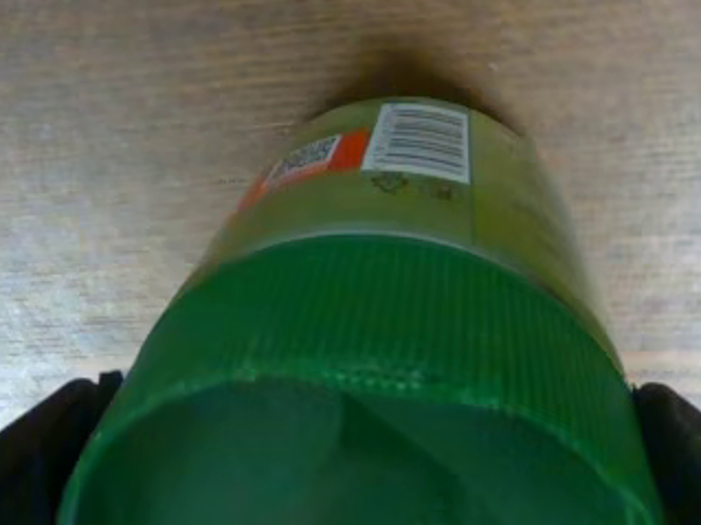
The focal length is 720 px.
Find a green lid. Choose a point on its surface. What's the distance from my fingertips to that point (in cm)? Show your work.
Where the fingertips would meet: at (352, 426), depth ≈ 9.5 cm
Green lid: at (392, 462), depth ≈ 7.8 cm
Ahead = object depth − fingertip depth = 7.8 − 9.5 = -1.7 cm
Right of the fingertips ≈ 0.4 cm
Down from the fingertips ≈ -0.2 cm
Straight-line distance = √(ahead² + right² + down²) = √((-1.7)² + 0.4² + (-0.2)²) = 1.8 cm
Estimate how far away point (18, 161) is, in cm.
15.5
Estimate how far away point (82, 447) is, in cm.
7.6
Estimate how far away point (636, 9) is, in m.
0.126
